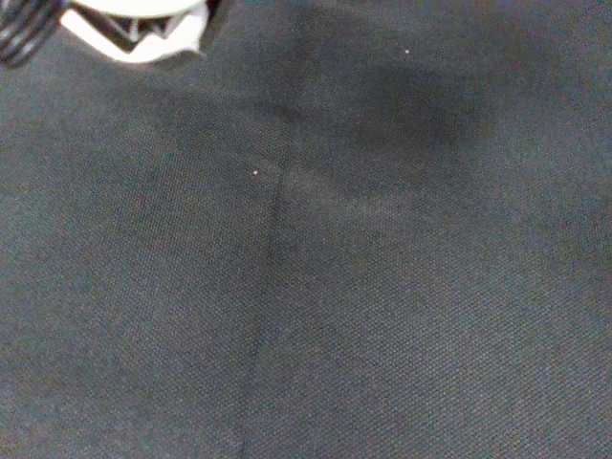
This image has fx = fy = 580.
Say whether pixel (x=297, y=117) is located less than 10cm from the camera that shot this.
no
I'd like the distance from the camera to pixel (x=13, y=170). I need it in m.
0.156m
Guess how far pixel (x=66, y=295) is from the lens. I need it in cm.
14.1cm
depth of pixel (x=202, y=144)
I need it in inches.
6.3in
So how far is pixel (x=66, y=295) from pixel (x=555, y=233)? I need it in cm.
12.1cm
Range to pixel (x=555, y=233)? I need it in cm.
14.9cm
